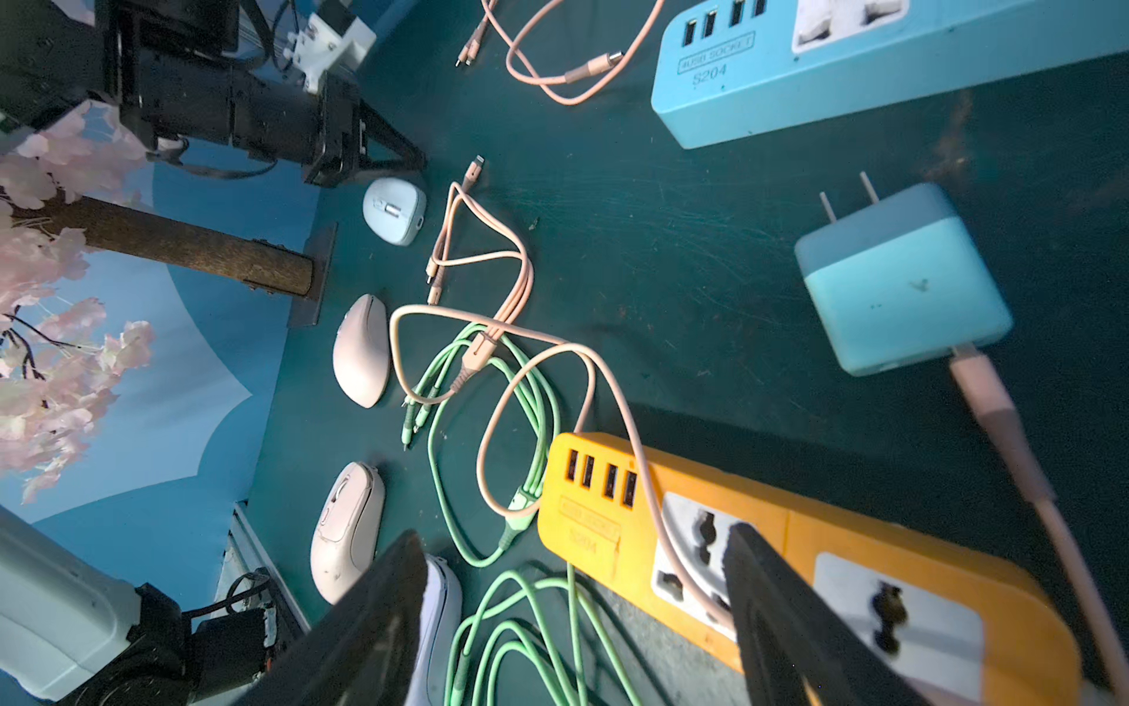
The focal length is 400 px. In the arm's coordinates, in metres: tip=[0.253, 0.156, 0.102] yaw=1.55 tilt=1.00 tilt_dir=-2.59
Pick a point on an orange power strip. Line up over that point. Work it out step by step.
Orange power strip: at (825, 550)
Spot straight below the gripper: (687, 528)
Offset right in the image ~ 0.042 m
Offset up in the image ~ -0.002 m
Image right, in the arm's axes = (cos(yaw), sin(yaw)) = (cos(1.55), sin(1.55)) = (0.021, 1.000)
Image up, in the arm's axes = (-sin(yaw), cos(yaw)) = (-1.000, 0.021)
Move = offset right * image right + offset up * image up = 0.042 * (0.021, 1.000) + (-0.002) * (-1.000, 0.021) = (0.003, 0.042) m
New position = tip + move = (0.253, 0.156) + (0.003, 0.042) = (0.256, 0.198) m
Distance to move = sqrt(0.003**2 + 0.042**2) = 0.042 m
Already lined up (within 0.02 m)? 0.042 >= 0.02, so no
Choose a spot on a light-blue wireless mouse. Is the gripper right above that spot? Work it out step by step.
Light-blue wireless mouse: at (394, 210)
Spot straight below the gripper: (687, 528)
Offset right in the image ~ -0.278 m
Offset up in the image ~ 0.244 m
Image right, in the arm's axes = (cos(yaw), sin(yaw)) = (cos(1.55), sin(1.55)) = (0.021, 1.000)
Image up, in the arm's axes = (-sin(yaw), cos(yaw)) = (-1.000, 0.021)
Move = offset right * image right + offset up * image up = -0.278 * (0.021, 1.000) + 0.244 * (-1.000, 0.021) = (-0.250, -0.273) m
New position = tip + move = (0.253, 0.156) + (-0.250, -0.273) = (0.003, -0.117) m
Distance to move = sqrt((-0.250)**2 + (-0.273)**2) = 0.370 m
Lined up (within 0.02 m)? 0.370 >= 0.02, so no
